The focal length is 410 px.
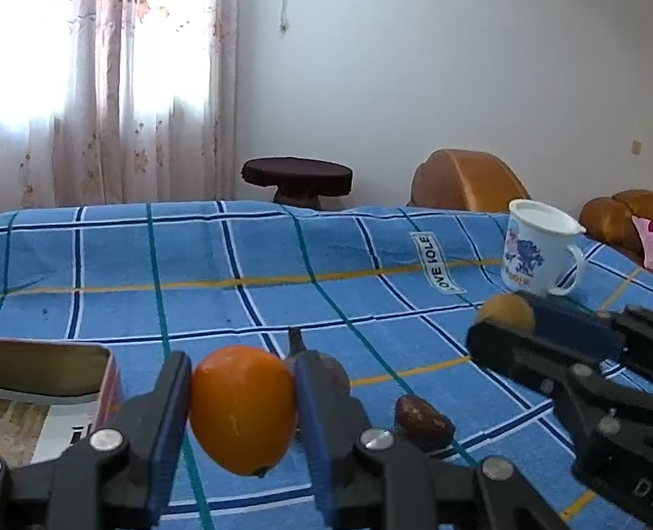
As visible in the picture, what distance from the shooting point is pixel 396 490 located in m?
0.067

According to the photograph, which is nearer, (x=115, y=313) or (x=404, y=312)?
(x=115, y=313)

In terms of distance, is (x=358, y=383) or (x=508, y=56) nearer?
(x=358, y=383)

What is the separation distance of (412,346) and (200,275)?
208 millimetres

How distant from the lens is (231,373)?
110 millimetres

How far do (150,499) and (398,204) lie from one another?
2.621m

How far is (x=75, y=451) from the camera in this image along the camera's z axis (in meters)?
0.064

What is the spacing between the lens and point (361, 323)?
0.355m

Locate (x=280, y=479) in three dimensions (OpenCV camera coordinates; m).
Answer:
(-0.020, 0.113, 0.193)

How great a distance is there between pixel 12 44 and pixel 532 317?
1.317 meters

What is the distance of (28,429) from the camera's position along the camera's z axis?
0.581ft

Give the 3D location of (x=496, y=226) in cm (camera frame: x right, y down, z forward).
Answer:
(24.8, -5.4, 55.4)

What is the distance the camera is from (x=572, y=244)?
424mm

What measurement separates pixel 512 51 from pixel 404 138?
974 millimetres

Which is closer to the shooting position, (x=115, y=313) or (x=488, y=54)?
(x=115, y=313)

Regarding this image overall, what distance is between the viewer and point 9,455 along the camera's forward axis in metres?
0.155

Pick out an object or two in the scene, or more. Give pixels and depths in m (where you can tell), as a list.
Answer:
- open metal tin (14,345): 0.185 m
- white mug (538,248): 0.432 m
- purple fruit (331,378)

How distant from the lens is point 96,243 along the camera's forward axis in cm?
35.6
